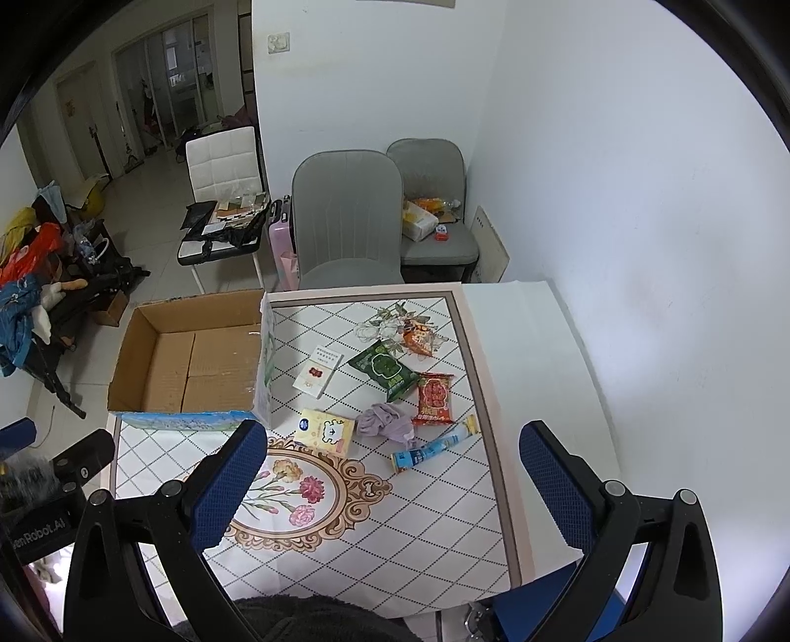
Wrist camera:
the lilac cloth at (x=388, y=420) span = 9.7 cm
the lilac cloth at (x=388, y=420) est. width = 5.8 cm
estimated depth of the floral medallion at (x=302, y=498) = 45.5 cm
